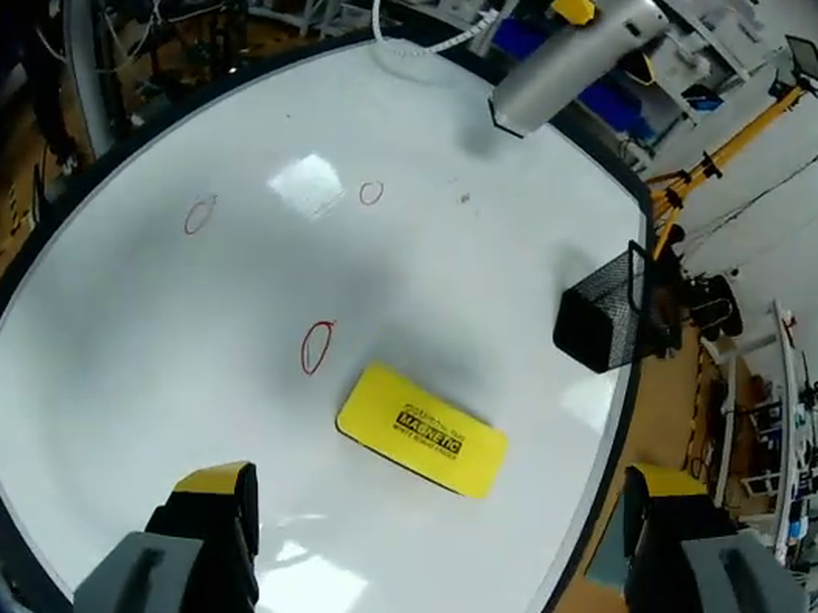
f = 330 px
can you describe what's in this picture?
a gripper's view of a whiteboard surface with a yellow magnetic eraser, a black mesh cup, a silvery cylinder and some small red circles drawn on it, with a cluttered workshop behind.
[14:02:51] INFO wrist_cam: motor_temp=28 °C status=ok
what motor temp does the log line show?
28 °C
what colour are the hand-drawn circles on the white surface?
red
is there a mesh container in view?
yes, a black one
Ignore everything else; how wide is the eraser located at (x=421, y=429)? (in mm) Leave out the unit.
50
